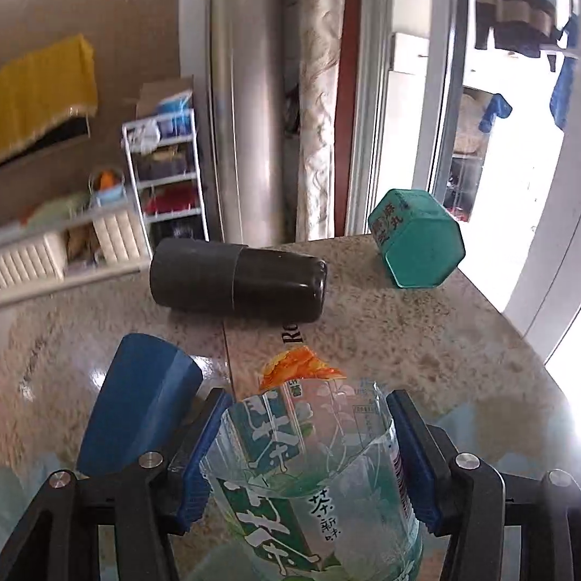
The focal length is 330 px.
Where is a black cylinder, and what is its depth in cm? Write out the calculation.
Pixel: (193, 276)
Opposite edges: (233, 315), (241, 244)
Span in the image = sqrt((241 - 233)^2 + (315 - 244)^2) = 71 px
True span ≈ 7.0 cm
Distance = focal length * true span / span in the image = 330 * 7.0 / 71 = 32.5 cm
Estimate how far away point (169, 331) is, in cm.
33.6
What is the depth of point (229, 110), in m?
1.210
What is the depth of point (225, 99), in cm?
118.2
